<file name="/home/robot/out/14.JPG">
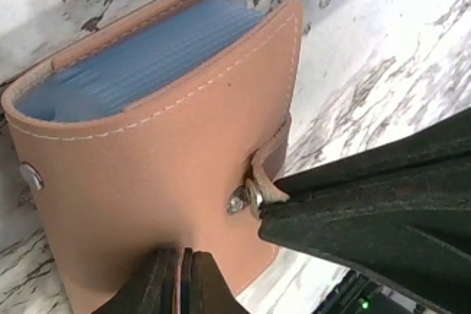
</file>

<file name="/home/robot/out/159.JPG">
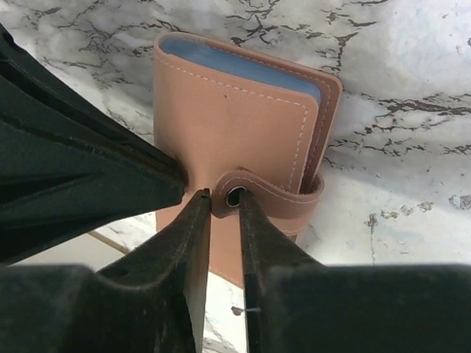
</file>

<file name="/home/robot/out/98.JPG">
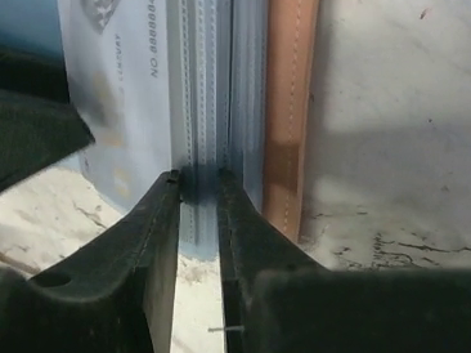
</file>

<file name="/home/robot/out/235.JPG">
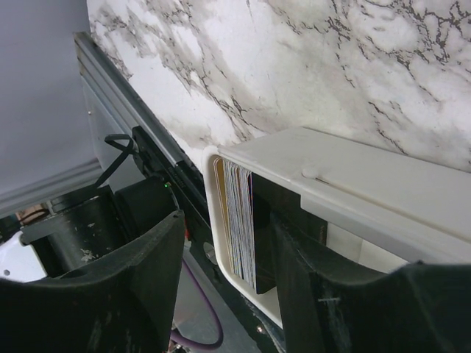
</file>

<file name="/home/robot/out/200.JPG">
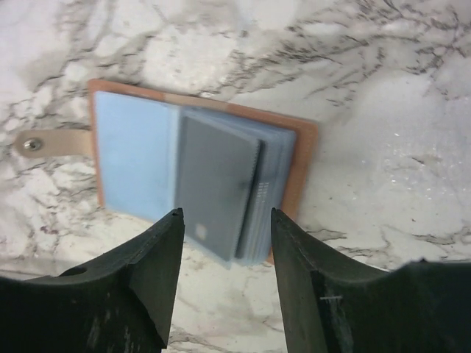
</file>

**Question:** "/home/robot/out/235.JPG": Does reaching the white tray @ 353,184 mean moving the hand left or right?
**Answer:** Hmm, right.

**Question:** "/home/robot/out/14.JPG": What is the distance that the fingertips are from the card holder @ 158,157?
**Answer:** I estimate 4.0 centimeters.

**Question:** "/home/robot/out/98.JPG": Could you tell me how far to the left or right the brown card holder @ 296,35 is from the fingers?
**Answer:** 2.6 centimeters to the right to line up with the brown card holder @ 296,35.

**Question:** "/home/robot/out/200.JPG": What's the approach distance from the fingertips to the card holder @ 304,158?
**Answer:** The card holder @ 304,158: 4.2 centimeters.

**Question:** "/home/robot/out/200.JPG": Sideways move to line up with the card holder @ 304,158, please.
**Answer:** About 4.7 centimeters to the right.

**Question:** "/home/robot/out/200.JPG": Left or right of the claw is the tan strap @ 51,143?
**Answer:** Left, no doubt.

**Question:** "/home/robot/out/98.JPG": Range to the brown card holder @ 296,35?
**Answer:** 13.3 centimeters.

